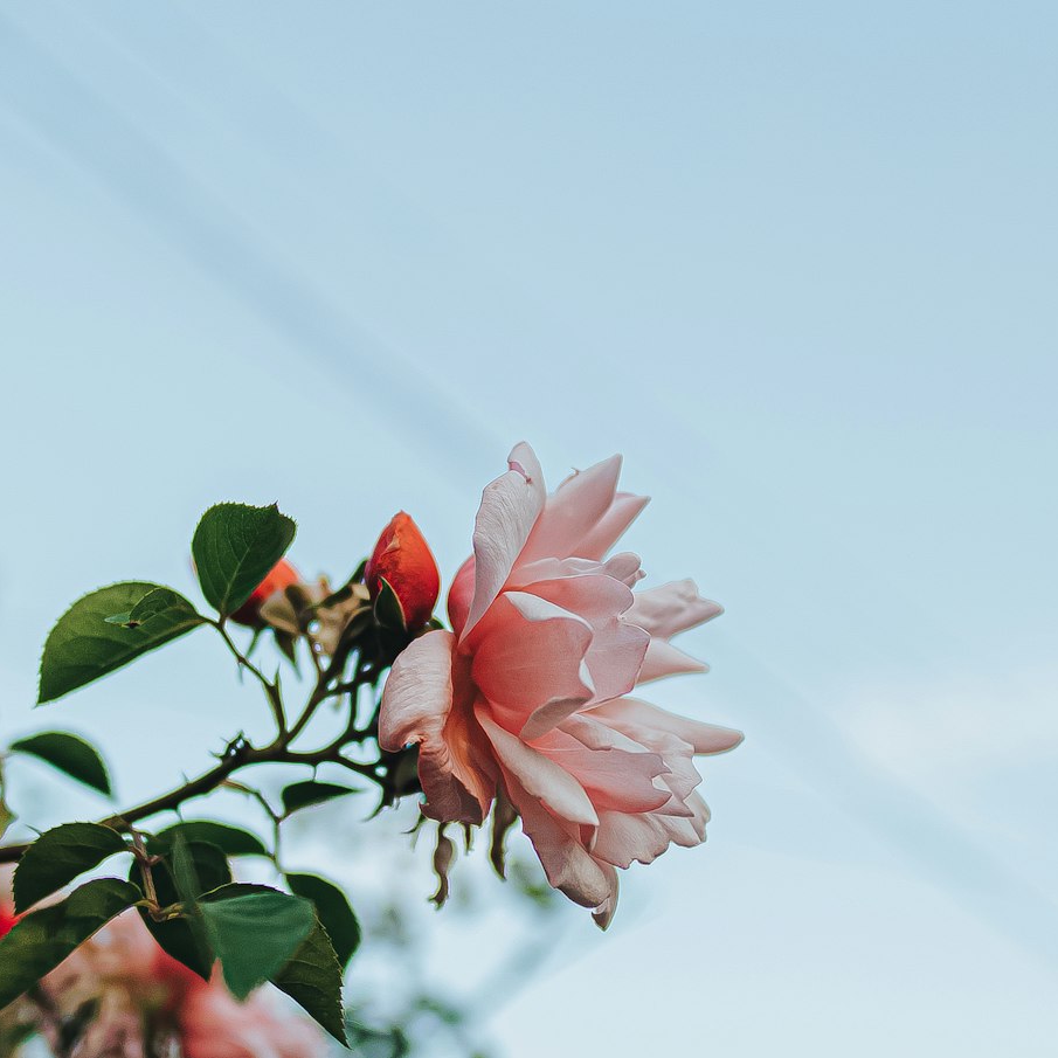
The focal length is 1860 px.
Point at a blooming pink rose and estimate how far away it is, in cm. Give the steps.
Position in the image: (555, 684)
Edges: (523, 442), (601, 919)
Apparent size = √((601 − 523)² + (919 − 442)²) = 483 px
Real size ≈ 9.0 cm
Depth = focal length × real size / apparent size = 1860 × 9.0 / 483 = 34.7 cm
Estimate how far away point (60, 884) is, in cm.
32.3
